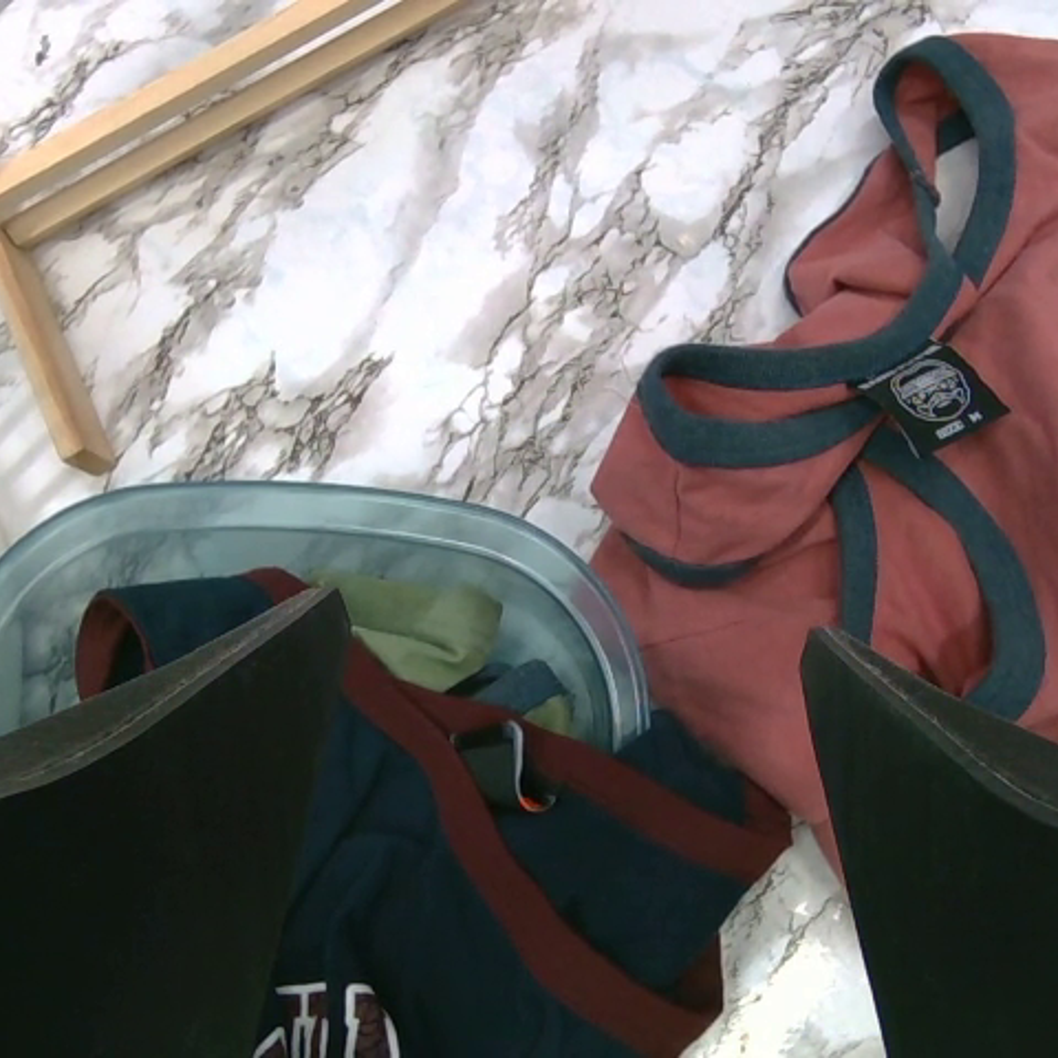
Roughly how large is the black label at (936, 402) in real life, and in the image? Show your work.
Physical size ≈ 3.3 cm
Edges: (903, 364), (966, 435)
Size in pixels = √((966 - 903)² + (435 - 364)²) = 95 px
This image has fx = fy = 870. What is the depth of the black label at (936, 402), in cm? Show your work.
Depth = focal length · physical size / size in pixels = 870 · 3.3 / 95 = 30.2 cm
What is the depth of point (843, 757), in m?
0.123
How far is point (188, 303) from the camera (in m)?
0.422
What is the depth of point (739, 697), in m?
0.304
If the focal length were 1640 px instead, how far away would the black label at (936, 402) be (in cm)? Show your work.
Depth = focal length · physical size / size in pixels = 1640 · 3.3 / 95 = 57.0 cm
